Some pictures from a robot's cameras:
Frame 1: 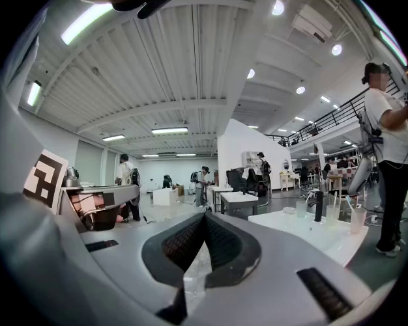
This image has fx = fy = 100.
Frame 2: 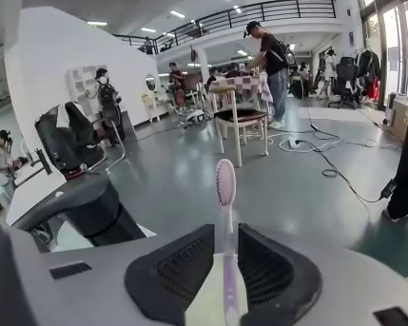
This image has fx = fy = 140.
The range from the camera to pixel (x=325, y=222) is 0.57 m.
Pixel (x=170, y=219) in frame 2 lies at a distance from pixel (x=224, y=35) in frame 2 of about 5.88 m.
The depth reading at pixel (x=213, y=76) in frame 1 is 1.49 m.
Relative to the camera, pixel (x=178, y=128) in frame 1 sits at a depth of 2.77 m.
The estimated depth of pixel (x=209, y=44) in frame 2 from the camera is 4.42 m.
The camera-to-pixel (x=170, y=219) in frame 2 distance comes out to 0.89 m.
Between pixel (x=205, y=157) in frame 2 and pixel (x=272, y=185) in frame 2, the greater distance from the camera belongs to pixel (x=205, y=157) in frame 2.
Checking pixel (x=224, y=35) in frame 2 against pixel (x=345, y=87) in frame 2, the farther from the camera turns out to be pixel (x=224, y=35) in frame 2.
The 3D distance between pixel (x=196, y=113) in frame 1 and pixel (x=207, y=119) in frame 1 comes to 0.45 m.
